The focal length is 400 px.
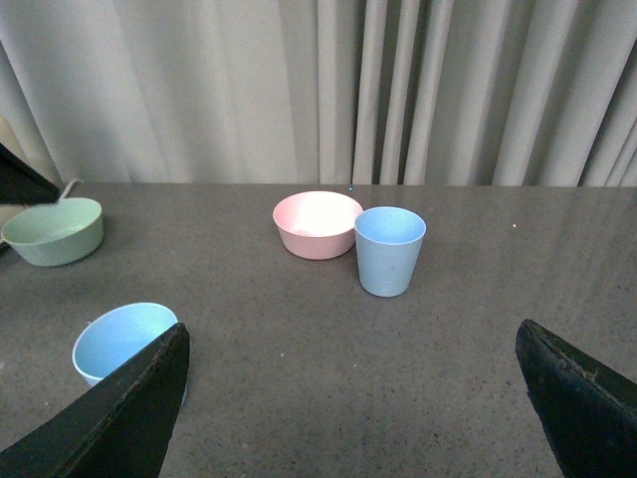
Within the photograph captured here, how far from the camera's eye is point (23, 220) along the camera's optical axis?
0.55 m

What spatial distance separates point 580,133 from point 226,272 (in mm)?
589

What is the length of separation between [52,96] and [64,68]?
0.189 ft

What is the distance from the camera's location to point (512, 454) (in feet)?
0.99

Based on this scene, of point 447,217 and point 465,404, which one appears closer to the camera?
point 465,404

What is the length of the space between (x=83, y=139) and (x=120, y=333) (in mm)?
518

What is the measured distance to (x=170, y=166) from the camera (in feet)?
2.34

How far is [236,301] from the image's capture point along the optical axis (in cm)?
45.5

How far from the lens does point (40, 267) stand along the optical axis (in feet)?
1.70

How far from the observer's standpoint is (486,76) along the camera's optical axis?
0.59m

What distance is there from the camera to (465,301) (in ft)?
1.48

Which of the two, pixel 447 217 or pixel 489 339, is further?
pixel 447 217

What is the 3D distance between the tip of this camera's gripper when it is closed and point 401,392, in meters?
0.28

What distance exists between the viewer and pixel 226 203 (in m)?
0.66

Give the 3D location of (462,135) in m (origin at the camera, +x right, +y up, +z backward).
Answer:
(0.242, 0.181, -0.665)

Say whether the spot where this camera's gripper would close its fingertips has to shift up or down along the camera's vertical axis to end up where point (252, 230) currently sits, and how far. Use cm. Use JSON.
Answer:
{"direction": "up", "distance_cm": 4.2}

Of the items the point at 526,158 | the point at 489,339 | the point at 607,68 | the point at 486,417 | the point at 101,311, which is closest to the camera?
the point at 486,417

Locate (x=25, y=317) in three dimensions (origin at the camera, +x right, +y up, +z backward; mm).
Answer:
(-328, -82, -438)

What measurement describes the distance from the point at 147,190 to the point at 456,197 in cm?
53.8

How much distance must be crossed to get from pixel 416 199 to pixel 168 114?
0.44 m

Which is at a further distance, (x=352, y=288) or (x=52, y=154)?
(x=52, y=154)

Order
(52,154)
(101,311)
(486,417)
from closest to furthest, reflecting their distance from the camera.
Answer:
1. (486,417)
2. (101,311)
3. (52,154)

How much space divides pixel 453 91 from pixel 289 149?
282 mm

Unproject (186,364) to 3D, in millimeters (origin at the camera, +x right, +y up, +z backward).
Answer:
(-33, -30, -98)

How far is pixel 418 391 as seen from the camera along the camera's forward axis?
351mm

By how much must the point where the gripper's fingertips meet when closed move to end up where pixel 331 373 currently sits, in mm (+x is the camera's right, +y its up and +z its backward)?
(4, -99, -268)

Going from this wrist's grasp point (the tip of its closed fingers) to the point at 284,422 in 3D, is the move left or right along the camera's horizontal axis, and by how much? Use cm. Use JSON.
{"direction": "left", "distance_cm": 3.7}
